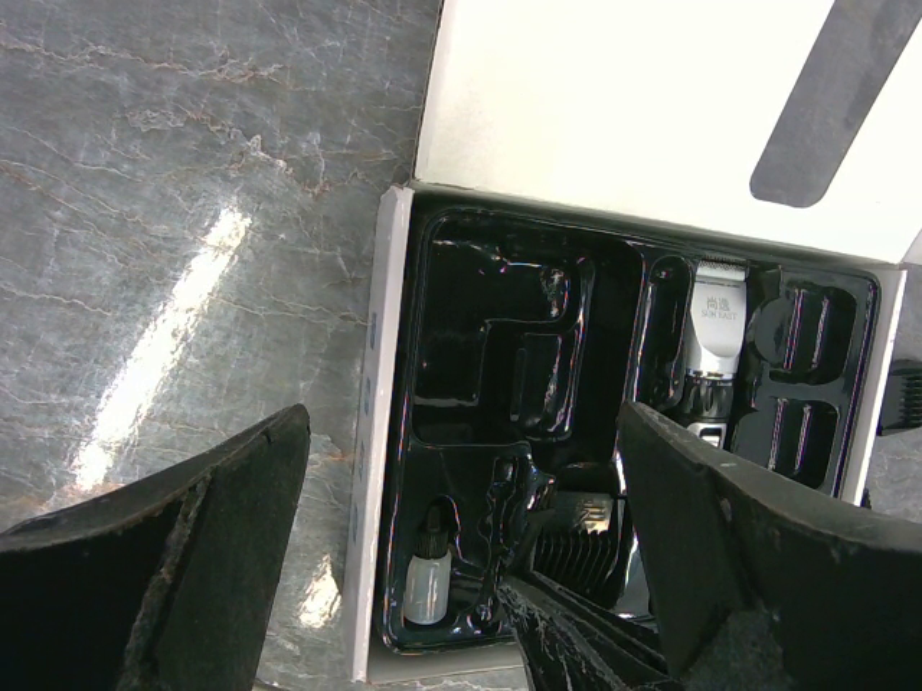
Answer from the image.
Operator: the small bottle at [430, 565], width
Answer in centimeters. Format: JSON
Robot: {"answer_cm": 1.8}
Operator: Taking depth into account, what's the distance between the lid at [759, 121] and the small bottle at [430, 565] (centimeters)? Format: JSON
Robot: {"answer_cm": 23.2}
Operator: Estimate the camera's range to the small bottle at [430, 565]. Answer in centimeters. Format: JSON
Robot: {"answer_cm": 24.6}
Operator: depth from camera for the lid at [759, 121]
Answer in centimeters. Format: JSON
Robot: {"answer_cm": 22.9}
